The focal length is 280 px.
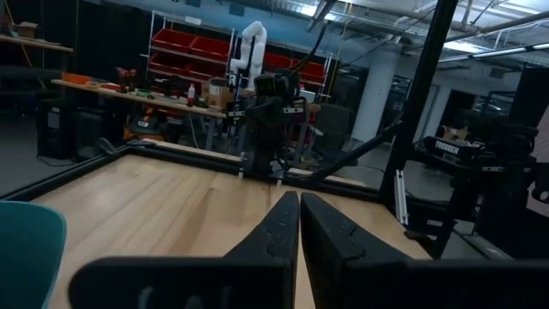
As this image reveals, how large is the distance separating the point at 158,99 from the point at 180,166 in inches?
96.34

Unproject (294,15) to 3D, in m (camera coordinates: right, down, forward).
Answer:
(0.322, -2.489, 4.870)

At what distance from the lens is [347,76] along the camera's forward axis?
5.024 meters

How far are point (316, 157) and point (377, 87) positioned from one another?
2.319m

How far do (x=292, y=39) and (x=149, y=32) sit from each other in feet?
7.703

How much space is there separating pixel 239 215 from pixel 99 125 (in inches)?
106.01

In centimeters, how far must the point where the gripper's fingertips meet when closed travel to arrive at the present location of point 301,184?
68.9

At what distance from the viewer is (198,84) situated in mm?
3379

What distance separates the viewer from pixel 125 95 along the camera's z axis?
2.758m

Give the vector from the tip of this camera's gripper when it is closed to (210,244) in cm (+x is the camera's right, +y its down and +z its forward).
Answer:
(-11.3, 11.7, 32.5)

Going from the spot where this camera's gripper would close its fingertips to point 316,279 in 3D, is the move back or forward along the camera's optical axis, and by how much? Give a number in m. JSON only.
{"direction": "back", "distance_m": 0.030}

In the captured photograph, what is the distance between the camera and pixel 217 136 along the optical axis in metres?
3.341

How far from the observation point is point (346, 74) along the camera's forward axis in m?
5.019

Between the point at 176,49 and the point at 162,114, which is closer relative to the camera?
the point at 162,114

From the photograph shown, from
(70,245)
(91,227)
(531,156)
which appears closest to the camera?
(70,245)

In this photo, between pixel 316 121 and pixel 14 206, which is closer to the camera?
pixel 14 206

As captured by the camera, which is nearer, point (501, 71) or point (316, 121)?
point (316, 121)

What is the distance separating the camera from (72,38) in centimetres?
347.6

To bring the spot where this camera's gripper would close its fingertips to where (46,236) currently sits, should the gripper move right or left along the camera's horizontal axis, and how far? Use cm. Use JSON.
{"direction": "left", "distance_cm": 20.4}

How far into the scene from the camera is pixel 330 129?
3640 mm

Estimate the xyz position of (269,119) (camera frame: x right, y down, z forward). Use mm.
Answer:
(-14, -78, 579)

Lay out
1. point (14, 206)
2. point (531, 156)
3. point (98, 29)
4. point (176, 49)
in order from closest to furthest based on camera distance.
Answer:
point (14, 206) < point (531, 156) < point (98, 29) < point (176, 49)

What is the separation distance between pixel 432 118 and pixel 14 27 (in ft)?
19.852

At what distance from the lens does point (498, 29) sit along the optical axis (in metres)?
4.222

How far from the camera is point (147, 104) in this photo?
2789mm

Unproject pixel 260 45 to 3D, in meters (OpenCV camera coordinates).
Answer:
(-0.157, -1.096, 2.709)

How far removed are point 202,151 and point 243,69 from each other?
6.688 ft
